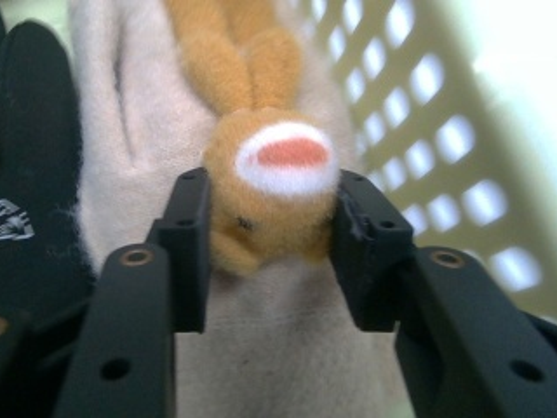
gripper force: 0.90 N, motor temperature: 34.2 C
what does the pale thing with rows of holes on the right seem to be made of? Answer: it looks like it's made of plastic.
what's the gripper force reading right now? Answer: the gripper force is 0.90 N.
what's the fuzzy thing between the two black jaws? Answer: it looks like a small plush toy, held upside down in the view.
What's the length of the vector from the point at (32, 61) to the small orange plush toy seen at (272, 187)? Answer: Around 3.9 in.
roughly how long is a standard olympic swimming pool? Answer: 50 metres
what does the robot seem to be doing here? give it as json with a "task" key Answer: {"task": "grasping a small plush toy"}
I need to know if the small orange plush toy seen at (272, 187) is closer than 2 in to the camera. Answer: No.
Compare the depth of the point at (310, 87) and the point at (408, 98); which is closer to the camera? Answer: The point at (408, 98), I think.
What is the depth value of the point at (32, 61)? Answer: Maybe 4.7 in.
